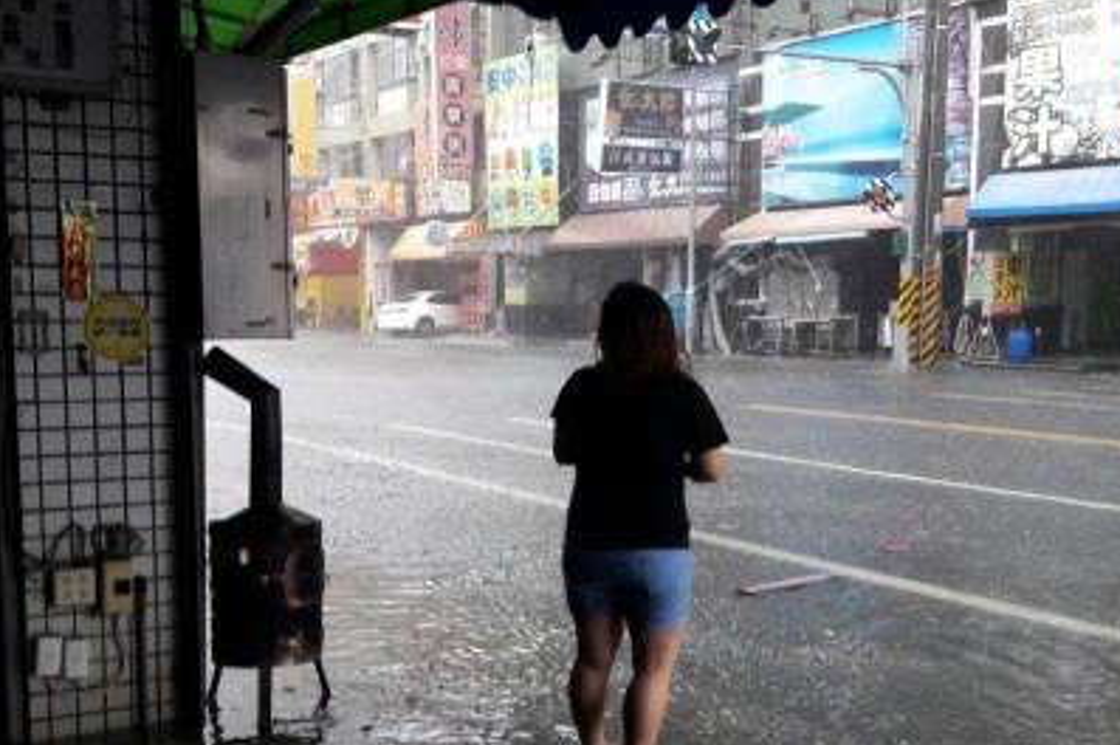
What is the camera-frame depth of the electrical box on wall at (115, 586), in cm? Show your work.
Edges: (117, 558), (117, 614)
Actual size parallel to the image plane ≈ 20.2 cm
Size in the image = 614 - 558 = 56 px
Focal length ≈ 1400 px
Depth = focal length * actual size / size in the image = 1400 * 20.2 / 56 = 505.0 cm
